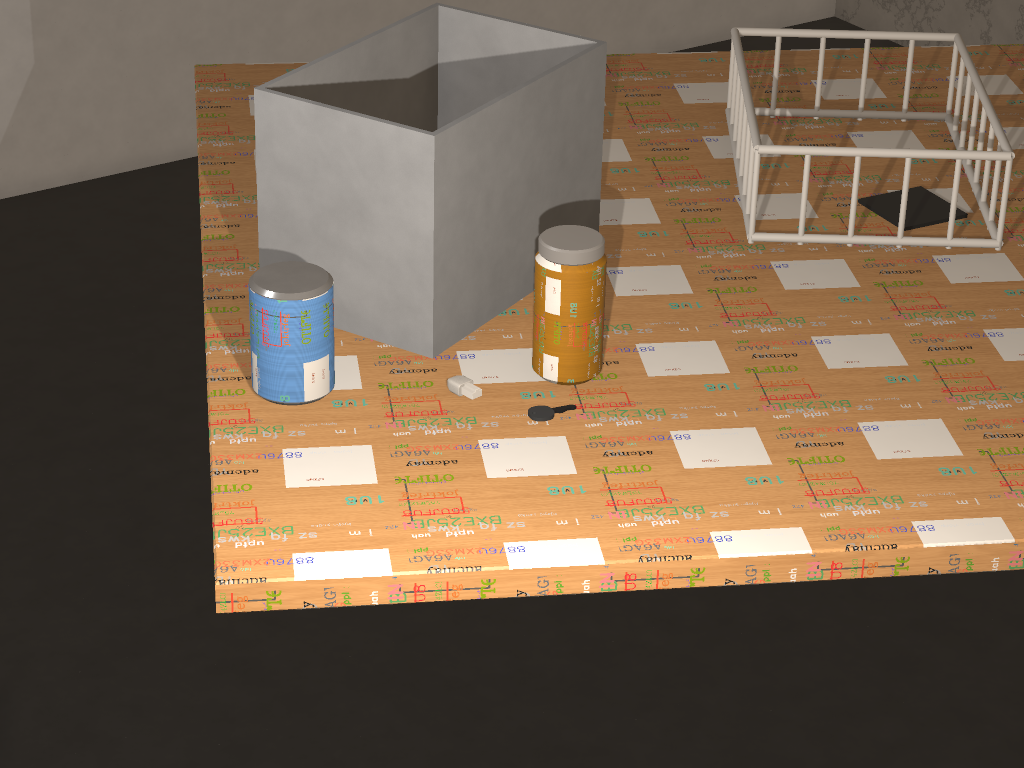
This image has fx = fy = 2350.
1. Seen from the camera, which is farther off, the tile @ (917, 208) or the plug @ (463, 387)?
That would be the tile.
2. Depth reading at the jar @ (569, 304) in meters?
Close to 2.08 m.
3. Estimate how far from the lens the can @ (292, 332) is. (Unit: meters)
I'd say 2.04 m.
